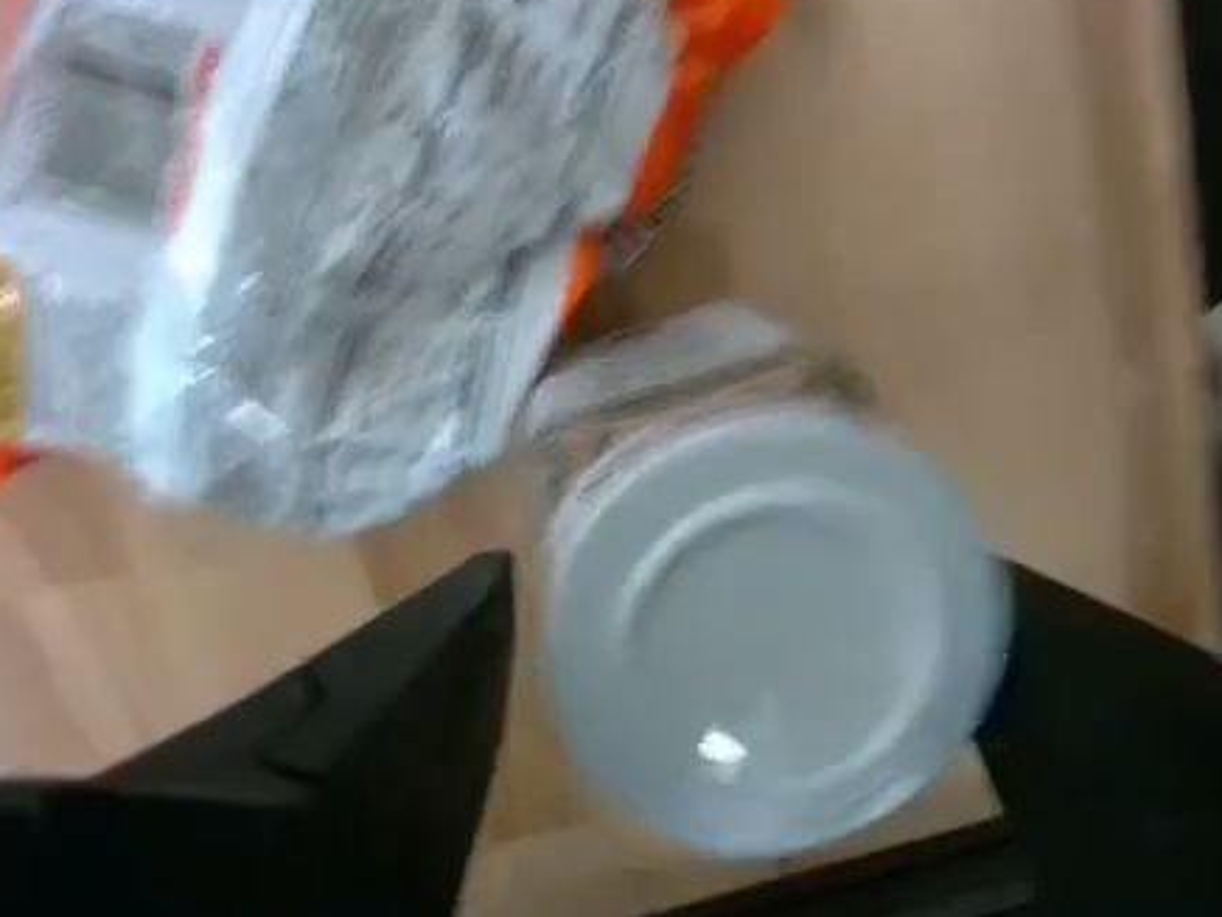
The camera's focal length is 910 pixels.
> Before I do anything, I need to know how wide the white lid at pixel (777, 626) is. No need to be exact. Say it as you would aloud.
forty-one millimetres
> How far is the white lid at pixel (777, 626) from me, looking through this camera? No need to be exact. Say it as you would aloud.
eighty millimetres
